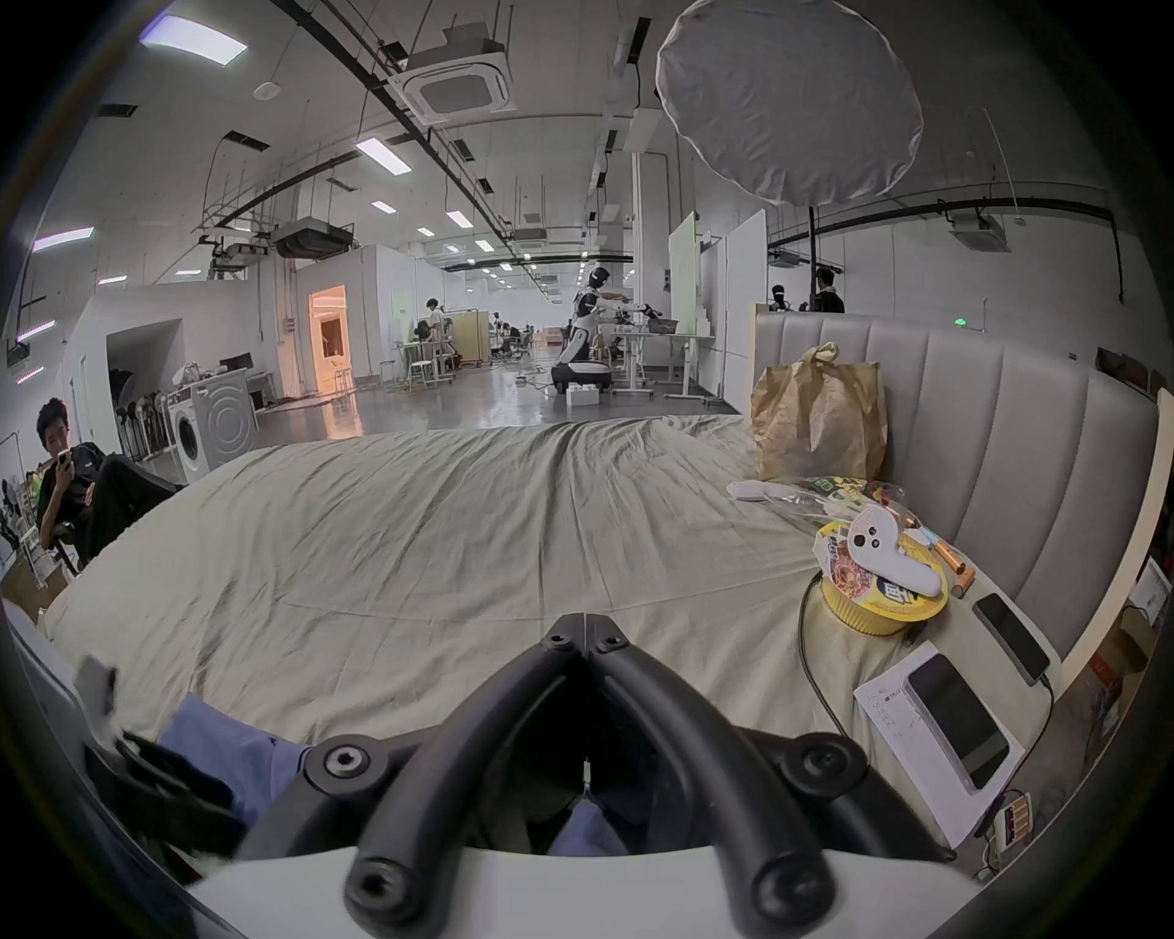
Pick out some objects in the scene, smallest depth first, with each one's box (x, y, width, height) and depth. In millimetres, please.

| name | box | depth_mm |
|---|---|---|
| yellow instant noodle bowl | [813, 521, 135, 115] | 255 |
| clear plastic package | [760, 476, 152, 58] | 512 |
| brown paper bag | [751, 342, 136, 139] | 539 |

